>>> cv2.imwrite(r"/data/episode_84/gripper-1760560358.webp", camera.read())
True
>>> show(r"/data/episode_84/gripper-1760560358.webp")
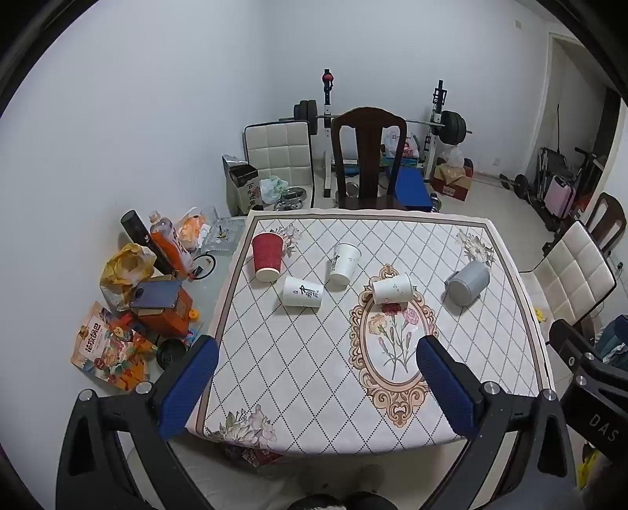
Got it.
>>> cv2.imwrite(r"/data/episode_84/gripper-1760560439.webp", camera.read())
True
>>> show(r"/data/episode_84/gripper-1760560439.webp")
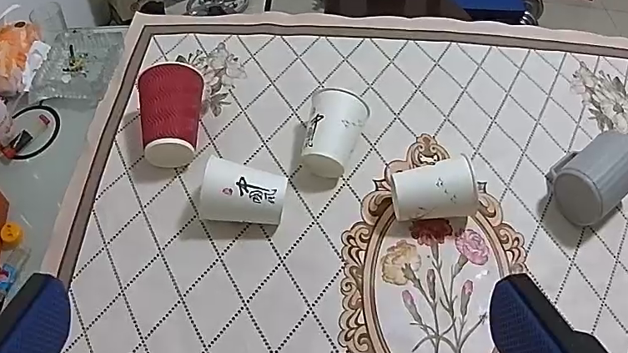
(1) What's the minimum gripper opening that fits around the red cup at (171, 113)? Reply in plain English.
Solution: Roughly 77 millimeters.
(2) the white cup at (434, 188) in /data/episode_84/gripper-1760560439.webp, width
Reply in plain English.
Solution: Around 59 millimeters across.
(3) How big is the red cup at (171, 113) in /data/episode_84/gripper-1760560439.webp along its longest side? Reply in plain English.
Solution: Best guess, 131 millimeters.
